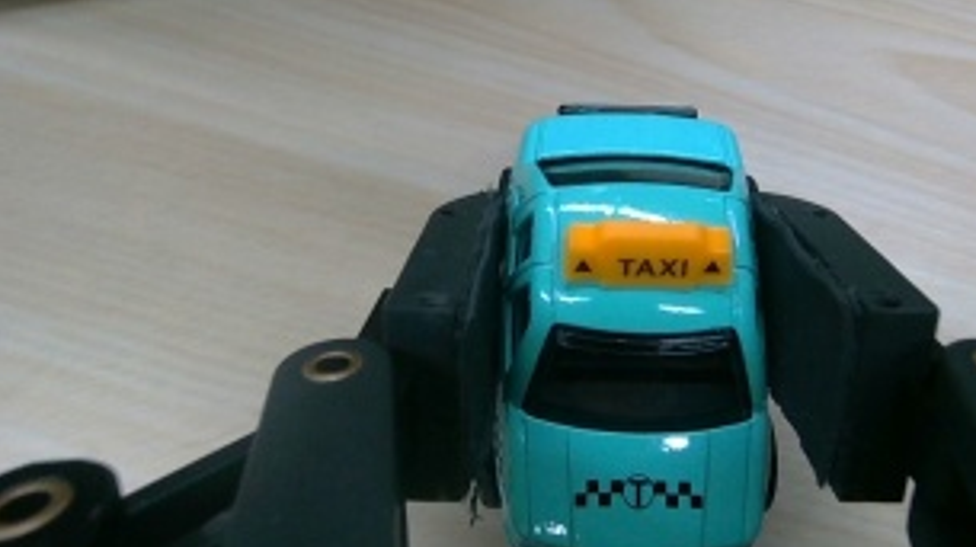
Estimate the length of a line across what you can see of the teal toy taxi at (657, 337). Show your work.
Physical span ≈ 2.8 cm
Opposite edges: (504, 337), (763, 337)
Apparent span = 763 − 504 = 259 px
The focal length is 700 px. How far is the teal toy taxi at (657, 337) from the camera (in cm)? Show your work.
Depth = focal length × physical span / apparent span = 700 × 2.8 / 259 = 7.6 cm
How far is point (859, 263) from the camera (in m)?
0.074
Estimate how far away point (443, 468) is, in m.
0.070
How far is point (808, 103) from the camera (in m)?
0.158
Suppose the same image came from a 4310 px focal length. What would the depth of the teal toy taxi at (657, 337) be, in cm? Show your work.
Depth = focal length × physical span / apparent span = 4310 × 2.8 / 259 = 46.6 cm
